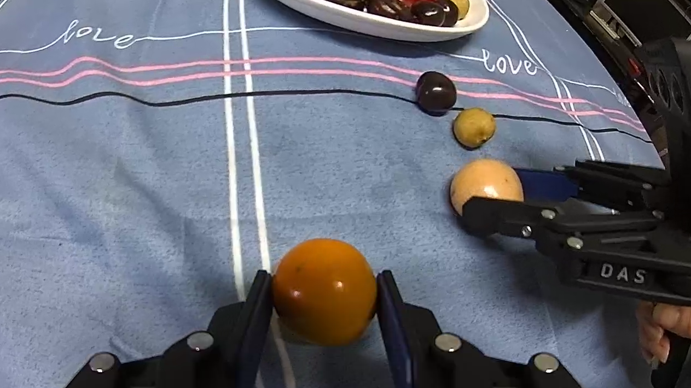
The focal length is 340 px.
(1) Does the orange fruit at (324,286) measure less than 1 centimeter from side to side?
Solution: Nope
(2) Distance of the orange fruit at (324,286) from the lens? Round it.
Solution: Around 0.10 meters
